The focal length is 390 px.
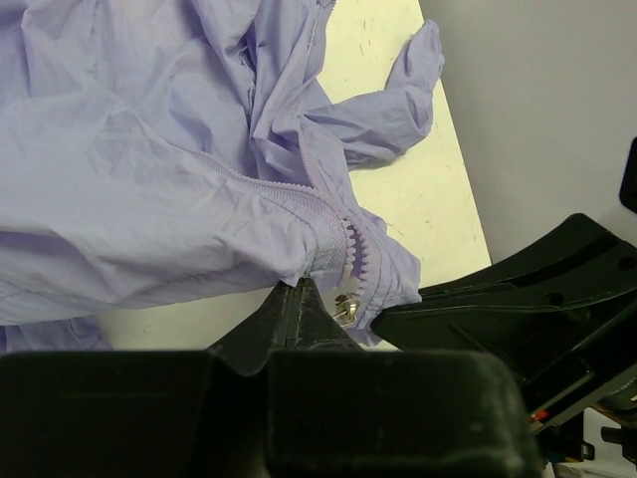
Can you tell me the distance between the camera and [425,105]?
450 mm

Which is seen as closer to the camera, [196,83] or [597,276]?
[597,276]

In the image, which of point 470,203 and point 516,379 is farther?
point 470,203

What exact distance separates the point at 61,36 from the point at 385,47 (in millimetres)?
418

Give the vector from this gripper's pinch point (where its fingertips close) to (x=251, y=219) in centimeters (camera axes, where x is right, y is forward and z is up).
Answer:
(-1.8, 0.7, 2.6)

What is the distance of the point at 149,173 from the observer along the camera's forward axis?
0.170 m

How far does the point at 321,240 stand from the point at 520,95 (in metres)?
0.601

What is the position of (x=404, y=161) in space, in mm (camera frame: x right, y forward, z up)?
(127, 531, 110)

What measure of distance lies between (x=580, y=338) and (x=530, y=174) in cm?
51.9

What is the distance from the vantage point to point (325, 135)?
0.376 meters

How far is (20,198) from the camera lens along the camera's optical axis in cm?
15.8

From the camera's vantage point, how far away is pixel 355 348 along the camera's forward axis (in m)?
0.080

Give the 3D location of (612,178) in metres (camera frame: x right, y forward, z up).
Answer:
(0.424, 0.542, 0.090)

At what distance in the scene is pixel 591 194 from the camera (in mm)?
564

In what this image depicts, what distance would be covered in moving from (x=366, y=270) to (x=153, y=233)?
0.086 meters

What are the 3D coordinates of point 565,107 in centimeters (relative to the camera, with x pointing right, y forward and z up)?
(37.2, 56.4, 19.8)

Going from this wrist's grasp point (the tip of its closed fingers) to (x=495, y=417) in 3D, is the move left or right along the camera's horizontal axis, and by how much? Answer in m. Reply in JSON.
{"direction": "right", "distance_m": 0.020}

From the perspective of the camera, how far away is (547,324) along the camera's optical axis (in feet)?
0.605

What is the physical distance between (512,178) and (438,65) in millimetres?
220

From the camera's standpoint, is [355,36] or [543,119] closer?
[355,36]

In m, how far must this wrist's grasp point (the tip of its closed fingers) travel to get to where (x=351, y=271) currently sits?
0.026

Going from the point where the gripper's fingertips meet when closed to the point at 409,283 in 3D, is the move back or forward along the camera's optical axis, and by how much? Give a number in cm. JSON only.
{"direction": "forward", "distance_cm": 2.4}

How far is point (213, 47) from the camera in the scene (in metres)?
0.330

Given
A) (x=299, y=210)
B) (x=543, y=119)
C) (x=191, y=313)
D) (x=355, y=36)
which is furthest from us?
(x=543, y=119)

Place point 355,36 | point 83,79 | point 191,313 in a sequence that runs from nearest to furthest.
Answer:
point 83,79
point 191,313
point 355,36

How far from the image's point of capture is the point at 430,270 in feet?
1.722

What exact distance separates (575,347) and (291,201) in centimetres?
14.6
